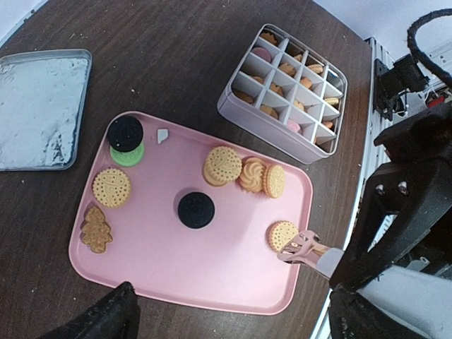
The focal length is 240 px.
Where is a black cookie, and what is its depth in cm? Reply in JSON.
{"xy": [196, 207], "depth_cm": 28.9}
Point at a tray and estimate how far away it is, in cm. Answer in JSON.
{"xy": [220, 266], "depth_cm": 29.5}
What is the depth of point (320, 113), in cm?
34.4
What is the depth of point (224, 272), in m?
0.296
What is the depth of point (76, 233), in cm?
24.0
